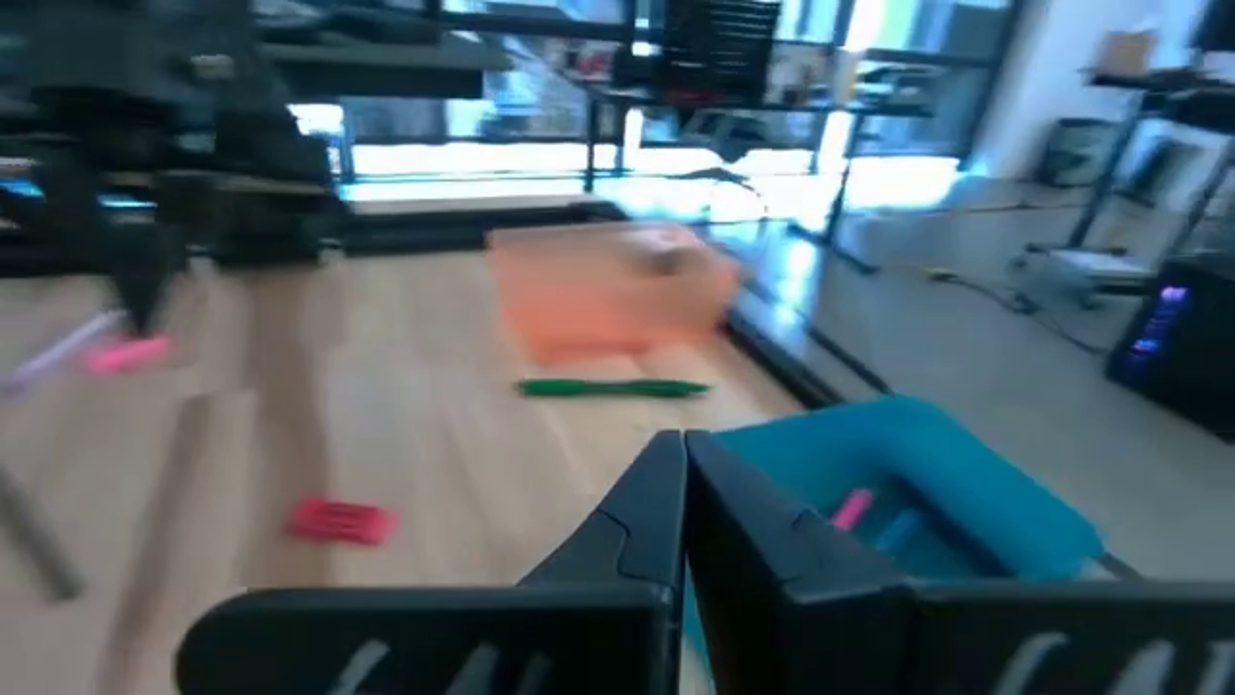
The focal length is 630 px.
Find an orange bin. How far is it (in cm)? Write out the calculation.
Location: (610, 286)
Endpoints: (501, 297), (738, 282)
Span in pixels = sqrt((738 - 501)^2 + (297 - 282)^2) = 237 px
True span: about 19.2 cm
Distance from the camera = focal length * true span / span in pixels = 630 * 19.2 / 237 = 51.0 cm
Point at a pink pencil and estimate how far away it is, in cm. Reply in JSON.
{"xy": [859, 500], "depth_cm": 37.3}
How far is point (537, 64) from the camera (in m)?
3.370
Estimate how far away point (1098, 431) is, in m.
2.069
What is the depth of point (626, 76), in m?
2.422
